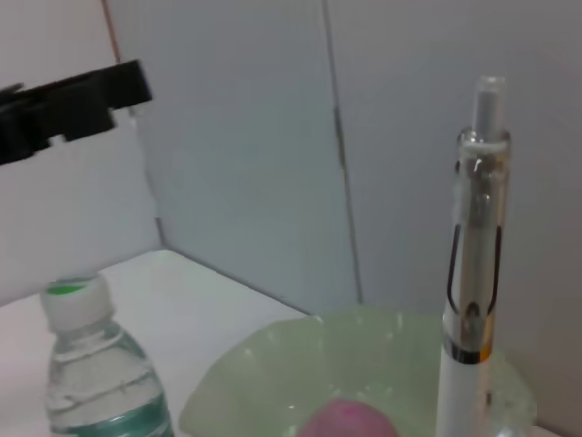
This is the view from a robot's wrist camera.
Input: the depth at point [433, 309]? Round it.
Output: around 46 cm
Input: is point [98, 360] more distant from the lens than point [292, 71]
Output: nope
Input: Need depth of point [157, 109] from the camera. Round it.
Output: around 71 cm
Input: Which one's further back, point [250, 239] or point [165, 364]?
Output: point [250, 239]
